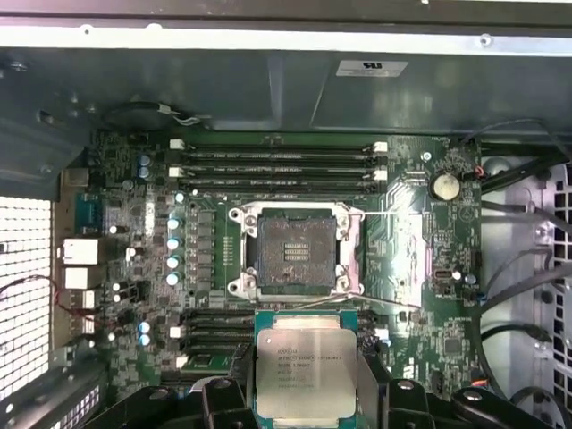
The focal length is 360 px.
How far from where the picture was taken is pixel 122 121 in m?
0.244

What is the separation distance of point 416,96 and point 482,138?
0.387ft

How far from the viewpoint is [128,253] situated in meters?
0.264

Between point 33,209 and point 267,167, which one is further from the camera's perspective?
point 267,167

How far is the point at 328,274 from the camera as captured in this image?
26.7 centimetres

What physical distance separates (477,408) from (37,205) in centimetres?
24.9

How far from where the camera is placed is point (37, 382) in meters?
0.218

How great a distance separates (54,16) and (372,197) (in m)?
0.217

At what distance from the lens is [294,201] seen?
0.270 metres

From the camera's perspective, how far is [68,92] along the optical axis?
0.635ft

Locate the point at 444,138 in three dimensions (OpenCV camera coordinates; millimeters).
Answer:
(124, -63, 274)

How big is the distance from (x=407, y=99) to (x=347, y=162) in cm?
7.5

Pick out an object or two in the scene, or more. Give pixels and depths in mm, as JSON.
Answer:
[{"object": "open black socket", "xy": [291, 251], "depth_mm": 268}, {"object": "cpu", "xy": [306, 371], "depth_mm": 150}]

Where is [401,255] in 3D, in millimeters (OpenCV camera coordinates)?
(90, 28, 272)

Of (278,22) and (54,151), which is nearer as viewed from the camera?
(278,22)

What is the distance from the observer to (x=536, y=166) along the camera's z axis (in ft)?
0.920

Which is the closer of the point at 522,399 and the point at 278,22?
the point at 278,22

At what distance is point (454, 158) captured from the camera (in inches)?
10.76
